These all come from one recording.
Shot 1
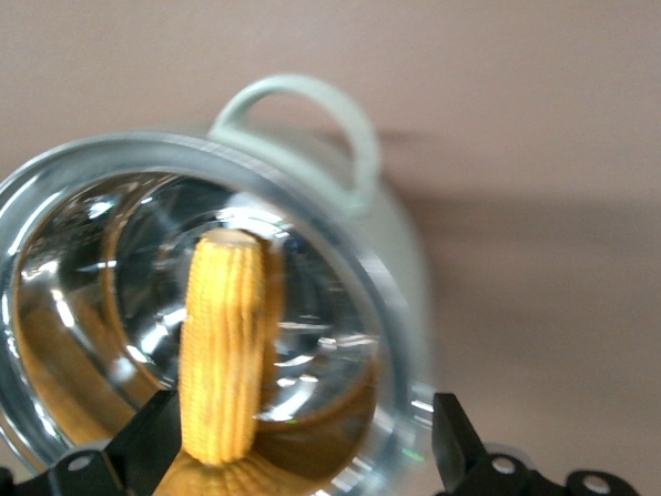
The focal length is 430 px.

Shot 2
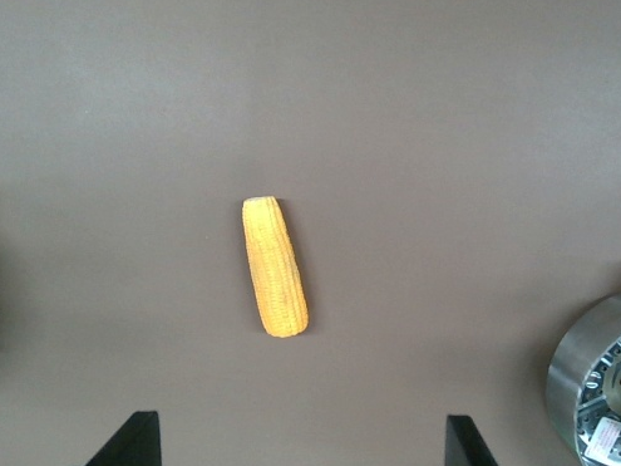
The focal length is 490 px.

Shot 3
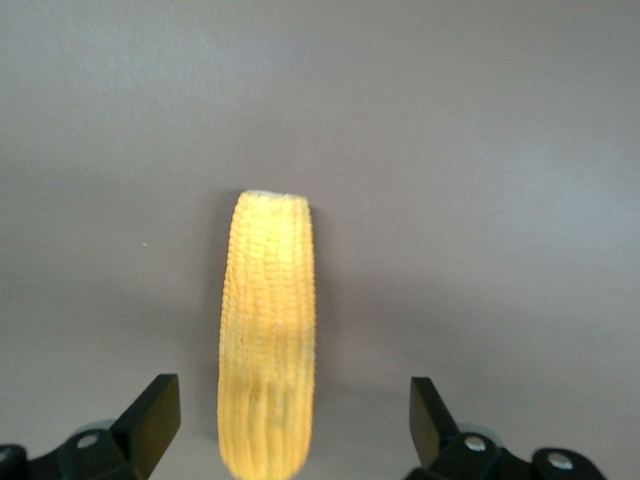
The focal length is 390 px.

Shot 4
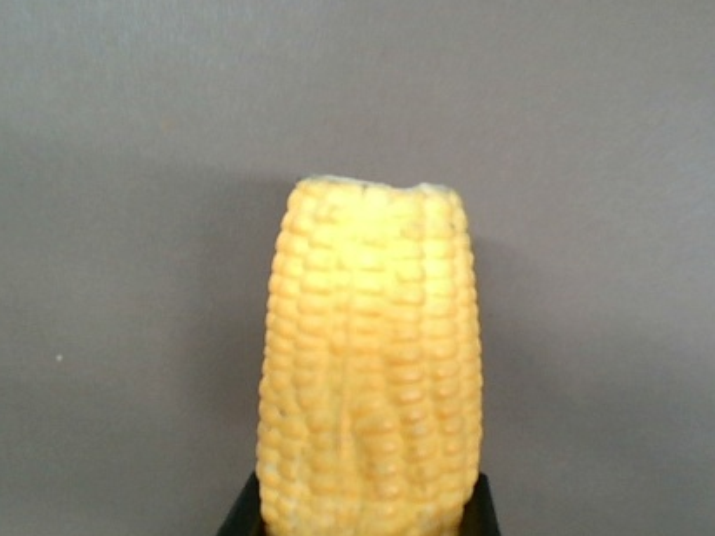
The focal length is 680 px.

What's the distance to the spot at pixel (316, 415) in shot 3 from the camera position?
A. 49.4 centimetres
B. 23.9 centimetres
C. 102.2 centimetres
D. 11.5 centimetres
B
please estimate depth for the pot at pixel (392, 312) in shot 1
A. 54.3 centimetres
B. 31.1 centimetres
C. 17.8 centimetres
C
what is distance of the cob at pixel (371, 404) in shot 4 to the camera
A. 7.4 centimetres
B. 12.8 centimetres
B
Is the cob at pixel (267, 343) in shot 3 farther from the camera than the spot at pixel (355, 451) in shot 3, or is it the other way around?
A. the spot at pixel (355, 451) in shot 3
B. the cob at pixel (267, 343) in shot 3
A
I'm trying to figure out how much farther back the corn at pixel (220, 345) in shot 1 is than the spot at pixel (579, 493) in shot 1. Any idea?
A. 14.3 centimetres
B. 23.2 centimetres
A
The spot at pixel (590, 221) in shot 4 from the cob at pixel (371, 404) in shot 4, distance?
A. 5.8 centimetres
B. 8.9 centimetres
B
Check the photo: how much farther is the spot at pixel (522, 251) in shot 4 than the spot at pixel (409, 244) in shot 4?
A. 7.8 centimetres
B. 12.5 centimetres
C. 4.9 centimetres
C
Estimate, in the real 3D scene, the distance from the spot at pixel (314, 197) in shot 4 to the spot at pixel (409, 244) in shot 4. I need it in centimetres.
2.2 centimetres.
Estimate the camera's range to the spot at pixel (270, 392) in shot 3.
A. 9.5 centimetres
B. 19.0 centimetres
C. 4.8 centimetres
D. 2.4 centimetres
B
